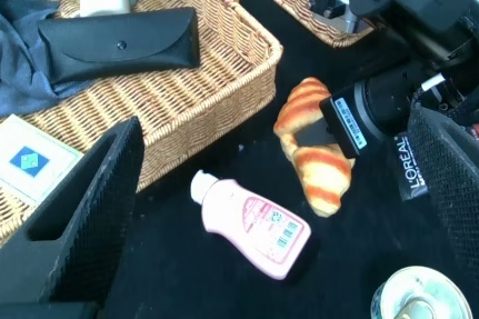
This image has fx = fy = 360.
real length of the pink plastic bottle near (265,230) (centimetres)? Format: JSON

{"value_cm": 10.9}

I need the width of the pink plastic bottle near (265,230). [centimetres] Format: JSON

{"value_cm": 4.4}

